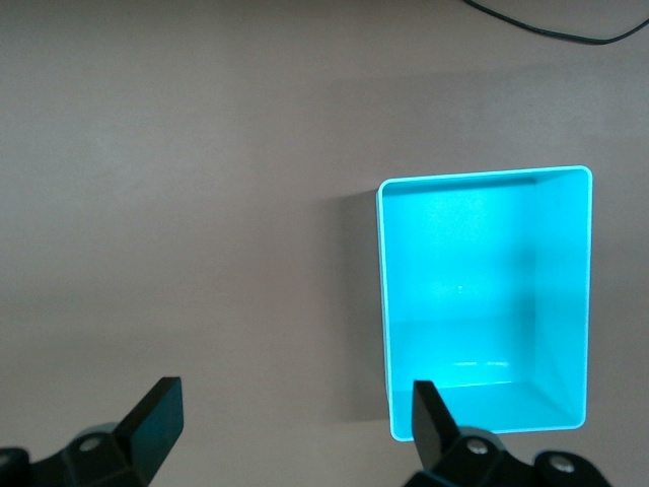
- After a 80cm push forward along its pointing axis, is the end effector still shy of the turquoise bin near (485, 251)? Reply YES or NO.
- NO.
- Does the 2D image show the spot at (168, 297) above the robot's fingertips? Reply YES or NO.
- YES.
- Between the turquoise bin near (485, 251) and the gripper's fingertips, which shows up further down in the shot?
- The gripper's fingertips.
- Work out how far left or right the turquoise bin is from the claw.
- Right: 23.1cm.
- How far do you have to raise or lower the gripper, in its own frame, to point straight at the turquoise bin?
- Up: 0.8cm.
